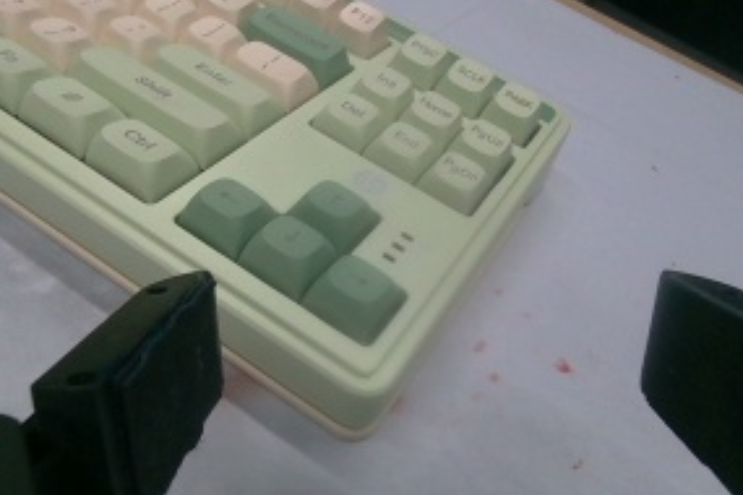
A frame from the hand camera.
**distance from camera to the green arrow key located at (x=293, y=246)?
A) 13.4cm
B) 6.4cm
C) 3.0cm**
A)

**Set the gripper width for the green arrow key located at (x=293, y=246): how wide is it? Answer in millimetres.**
17mm

